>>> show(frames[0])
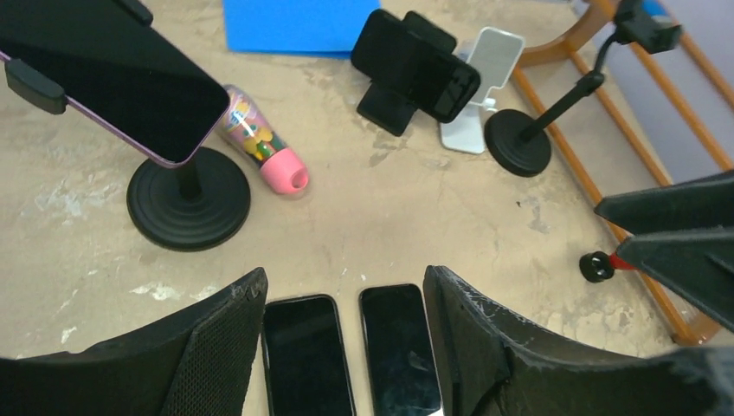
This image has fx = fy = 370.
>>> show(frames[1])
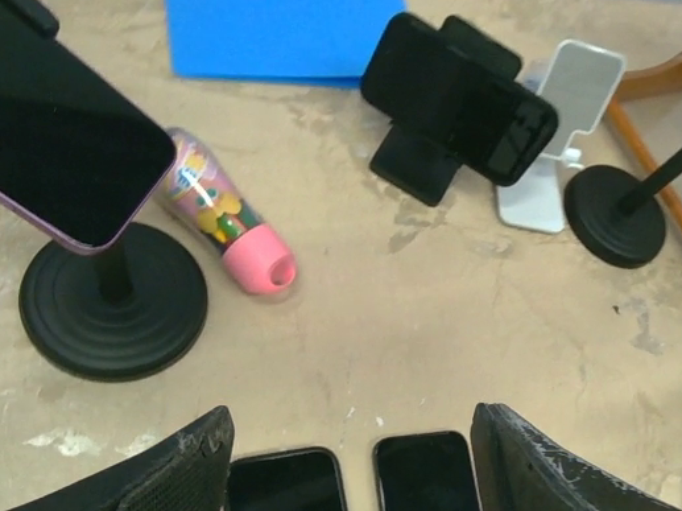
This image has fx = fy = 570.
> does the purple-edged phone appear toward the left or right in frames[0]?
left
